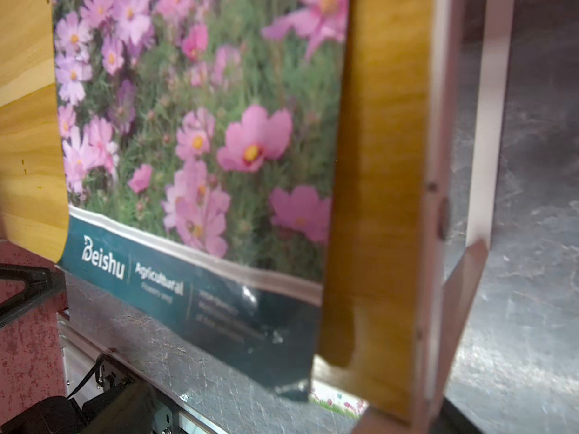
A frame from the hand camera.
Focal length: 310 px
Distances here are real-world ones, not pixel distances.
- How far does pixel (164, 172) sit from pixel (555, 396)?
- 23.2 cm
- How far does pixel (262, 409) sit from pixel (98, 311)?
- 35.6 cm
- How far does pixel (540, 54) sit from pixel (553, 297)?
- 12.0 cm
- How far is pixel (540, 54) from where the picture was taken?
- 16.9 cm
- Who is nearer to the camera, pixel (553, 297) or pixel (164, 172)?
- pixel (164, 172)
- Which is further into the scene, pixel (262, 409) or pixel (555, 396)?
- pixel (262, 409)
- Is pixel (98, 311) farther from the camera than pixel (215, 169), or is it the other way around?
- pixel (98, 311)
